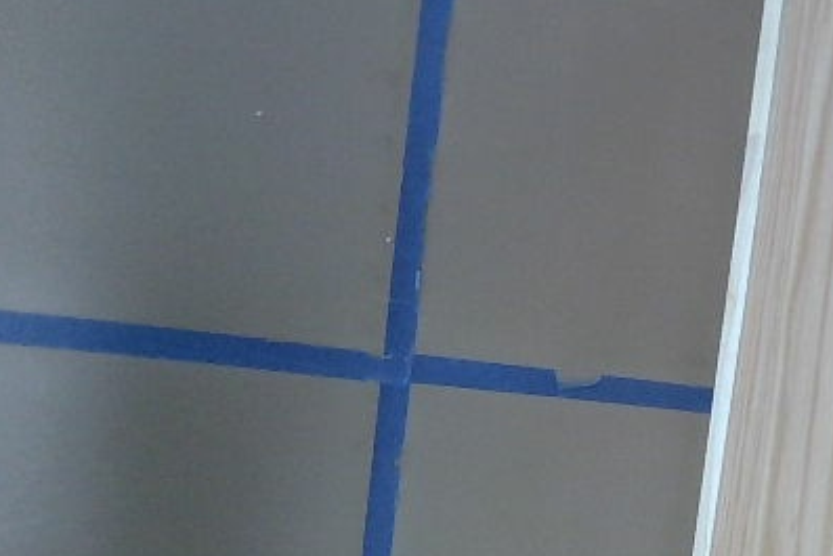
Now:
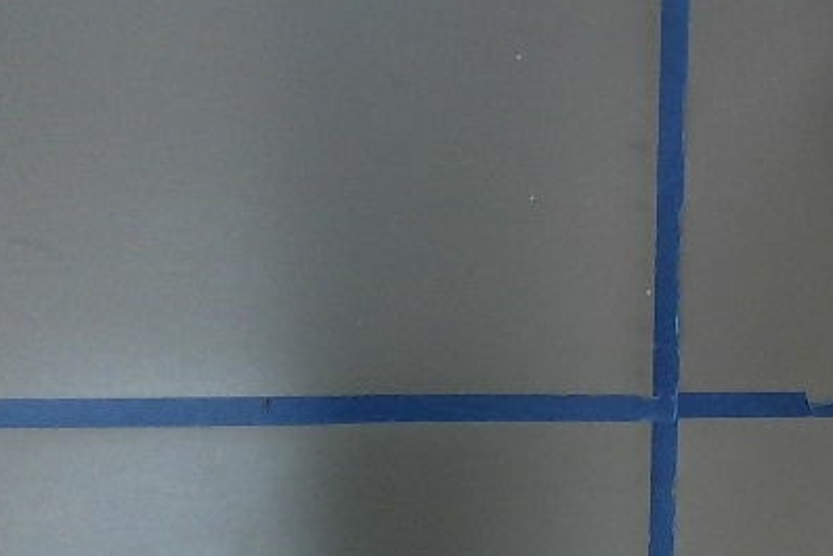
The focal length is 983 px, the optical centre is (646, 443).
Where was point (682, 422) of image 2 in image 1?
[415, 387]
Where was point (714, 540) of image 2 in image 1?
[440, 518]
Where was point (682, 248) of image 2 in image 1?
[431, 196]
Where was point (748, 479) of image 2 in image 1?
[483, 456]
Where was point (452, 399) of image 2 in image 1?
[143, 331]
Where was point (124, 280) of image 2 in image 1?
out of view
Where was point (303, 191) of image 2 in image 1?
out of view
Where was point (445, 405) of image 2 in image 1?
[135, 337]
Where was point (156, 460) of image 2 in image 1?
out of view
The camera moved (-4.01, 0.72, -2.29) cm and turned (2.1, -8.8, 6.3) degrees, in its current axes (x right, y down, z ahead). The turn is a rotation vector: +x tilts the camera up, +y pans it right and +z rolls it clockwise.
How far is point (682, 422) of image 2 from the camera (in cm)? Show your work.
Match in image 1: (415, 387)
Lens distortion: small
Without the rotation = (415, 387) rotated by (-2.1, 8.8, -6.3) degrees = (567, 441)
Shift in x = 567 - 682 = -115 px
Pixels from centre = 567 - 646 = -79 px
Depth = (focal length * move right - pixels from centre * move ahead) / shift = (983 * (-4.01) - (-79) * (-2.29)) / (-115) = (-3941.83 - 180.91) / (-115) = -4122.74 / (-115) = 35.8 cm
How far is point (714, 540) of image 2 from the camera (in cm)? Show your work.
Match in image 1: (440, 518)
Lens distortion: small
Without the rotation = (440, 518) rotated by (-2.1, 8.8, -6.3) degrees = (604, 566)
Shift in x = 604 - 714 = -110 px
Pixels from centre = 604 - 646 = -42 px
Depth = (focal length * move right - pixels from centre * move ahead) / shift = (983 * (-4.01) - (-42) * (-2.29)) / (-110) = (-3941.83 - 96.18) / (-110) = -4038.01 / (-110) = 36.7 cm
